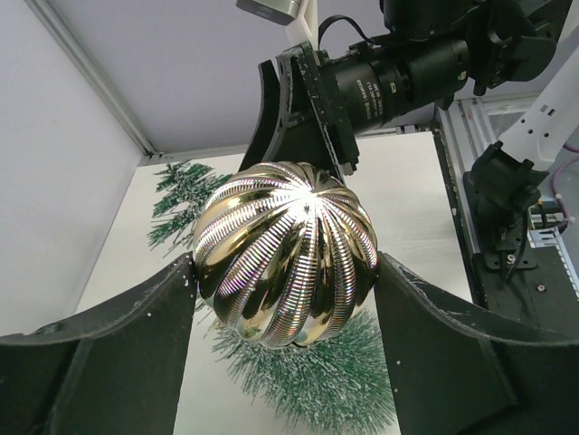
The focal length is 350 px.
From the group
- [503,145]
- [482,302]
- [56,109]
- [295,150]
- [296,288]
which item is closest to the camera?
[296,288]

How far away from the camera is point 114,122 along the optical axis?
84.4cm

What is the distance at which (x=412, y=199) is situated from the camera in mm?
647

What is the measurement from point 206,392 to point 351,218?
49.8cm

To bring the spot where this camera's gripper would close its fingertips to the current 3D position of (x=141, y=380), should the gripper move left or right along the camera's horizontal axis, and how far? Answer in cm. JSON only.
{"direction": "left", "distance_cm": 3.5}

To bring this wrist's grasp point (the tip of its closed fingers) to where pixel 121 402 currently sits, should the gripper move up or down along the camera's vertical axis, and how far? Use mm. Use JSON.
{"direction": "down", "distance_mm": 22}

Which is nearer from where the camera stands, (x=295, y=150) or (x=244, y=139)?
(x=295, y=150)

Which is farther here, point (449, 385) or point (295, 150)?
point (295, 150)

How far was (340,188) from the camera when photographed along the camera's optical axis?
14.5 centimetres

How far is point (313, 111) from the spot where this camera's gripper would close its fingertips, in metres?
0.113

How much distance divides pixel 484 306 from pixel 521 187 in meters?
0.179

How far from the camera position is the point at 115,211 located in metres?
0.825

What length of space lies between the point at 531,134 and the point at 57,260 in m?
0.805

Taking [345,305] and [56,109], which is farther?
[56,109]

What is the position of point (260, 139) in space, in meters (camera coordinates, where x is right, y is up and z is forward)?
(-0.029, 0.072, 0.315)

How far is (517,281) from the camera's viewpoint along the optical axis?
20.30 inches

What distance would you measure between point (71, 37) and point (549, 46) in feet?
2.682

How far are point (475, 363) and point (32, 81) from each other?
82.4cm

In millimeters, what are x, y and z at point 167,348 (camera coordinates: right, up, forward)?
(-37, -38, 104)

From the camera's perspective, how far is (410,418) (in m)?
0.104

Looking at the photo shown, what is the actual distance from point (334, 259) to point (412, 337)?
0.038 metres

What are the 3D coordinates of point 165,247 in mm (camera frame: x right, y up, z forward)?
(-258, -56, 715)

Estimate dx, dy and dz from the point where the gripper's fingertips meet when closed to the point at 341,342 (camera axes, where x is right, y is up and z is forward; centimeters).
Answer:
(4.5, -9.1, 16.4)

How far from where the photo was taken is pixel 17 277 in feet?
1.942

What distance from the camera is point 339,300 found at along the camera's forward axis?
130 mm

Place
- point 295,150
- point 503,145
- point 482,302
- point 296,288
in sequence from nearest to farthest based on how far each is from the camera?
1. point 296,288
2. point 295,150
3. point 503,145
4. point 482,302

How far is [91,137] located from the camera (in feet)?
2.533
